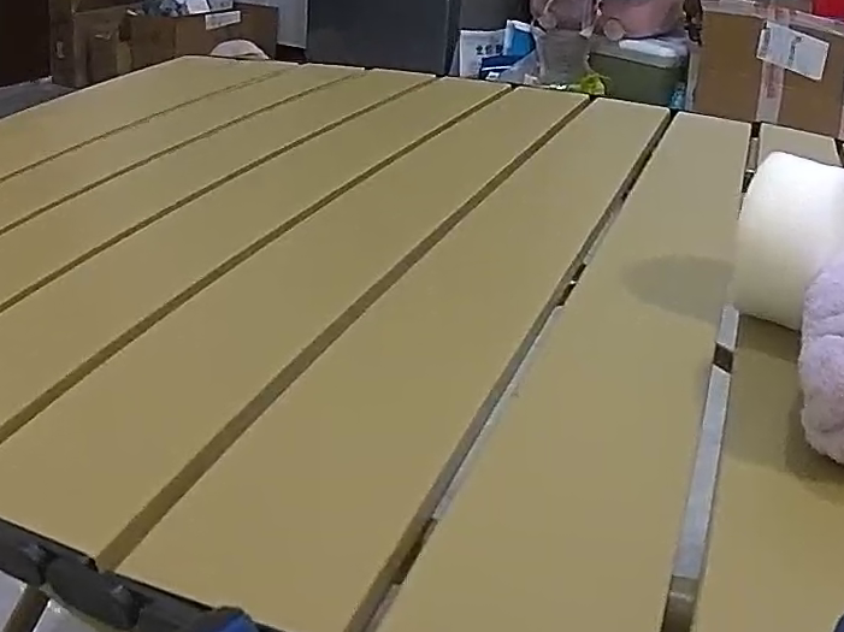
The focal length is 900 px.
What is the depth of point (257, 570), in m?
0.183
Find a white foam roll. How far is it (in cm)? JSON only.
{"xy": [797, 208], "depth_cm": 28.5}
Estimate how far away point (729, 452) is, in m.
0.242
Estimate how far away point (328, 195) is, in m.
0.395
